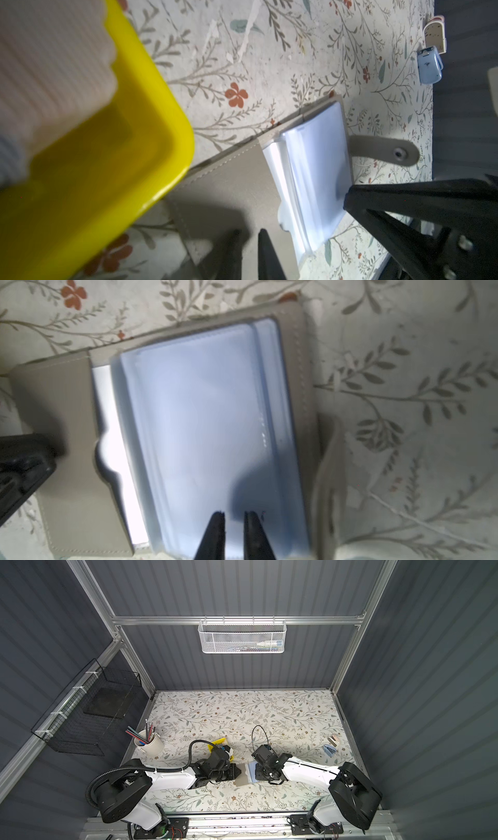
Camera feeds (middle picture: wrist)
Nearest to the fingers out of the holder at 66,412 and the sleeves at 202,424? sleeves
